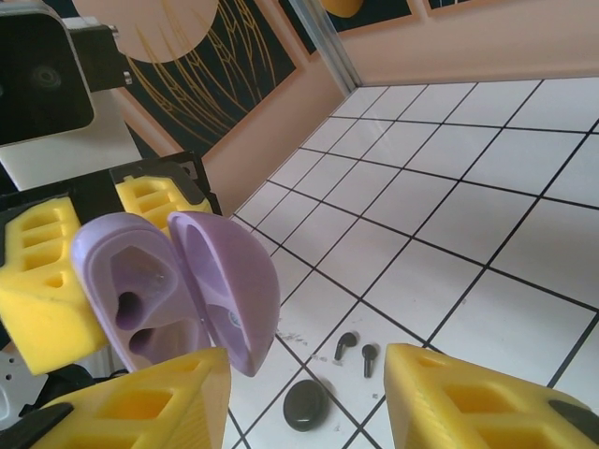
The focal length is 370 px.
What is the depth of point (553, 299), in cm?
31.8
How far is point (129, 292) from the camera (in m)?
0.087
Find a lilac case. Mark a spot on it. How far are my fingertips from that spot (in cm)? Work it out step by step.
Where the fingertips would meet: pixel (307, 364), depth ≈ 9.3 cm
Lilac case: pixel (159, 292), depth ≈ 8.8 cm
Forward = object depth − fingertip depth = 8.8 − 9.3 = -0.5 cm
Right of the fingertips ≈ -3.5 cm
Down from the fingertips ≈ -1.9 cm
Straight-line distance = √(forward² + right² + down²) = √((-0.5)² + (-3.5)² + (-1.9)²) = 4.0 cm
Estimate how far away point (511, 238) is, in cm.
37.8
